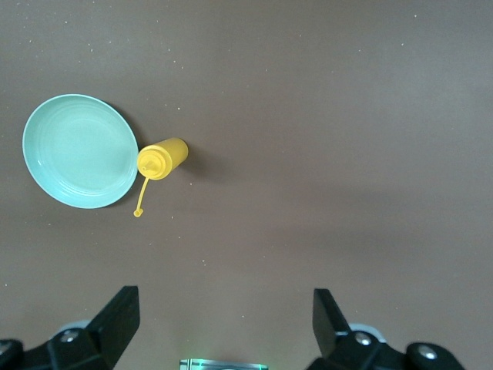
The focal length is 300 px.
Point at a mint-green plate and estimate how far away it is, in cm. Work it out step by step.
Location: (79, 146)
Endpoints: (80, 95), (80, 207)
Span in pixels = 207 − 95 = 112 px
True span ≈ 19.7 cm
Distance = focal length × true span ÷ span in pixels = 300 × 19.7 ÷ 112 = 52.8 cm
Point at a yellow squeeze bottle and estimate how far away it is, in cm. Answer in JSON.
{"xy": [162, 157], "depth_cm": 38.8}
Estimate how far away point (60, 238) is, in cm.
57.6
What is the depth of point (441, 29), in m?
0.49
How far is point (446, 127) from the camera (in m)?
0.53
